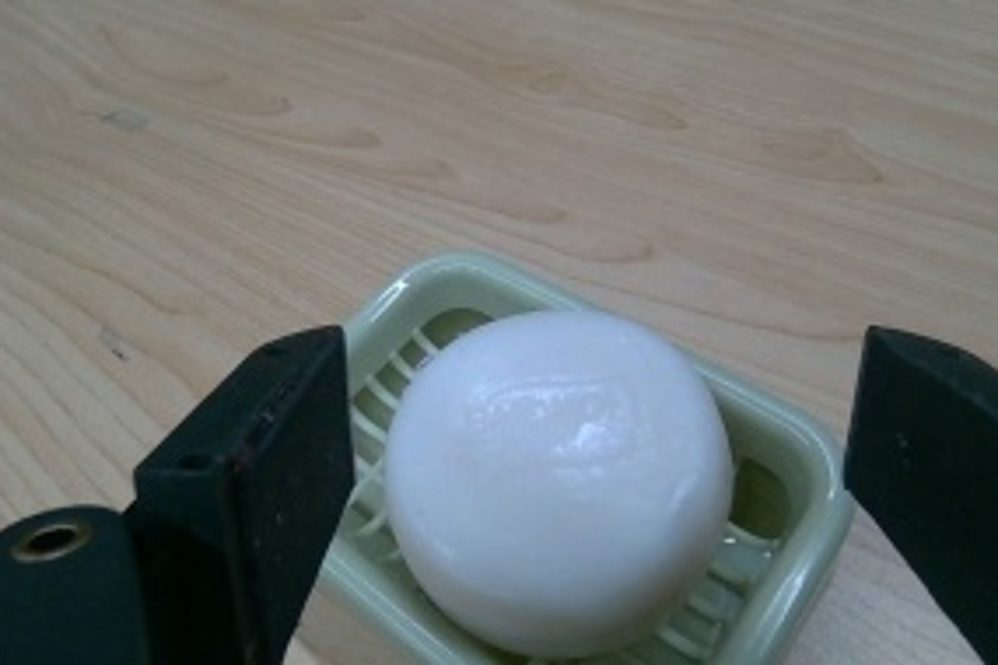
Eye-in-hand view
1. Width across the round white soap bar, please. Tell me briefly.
About 6 centimetres, judging by the image.
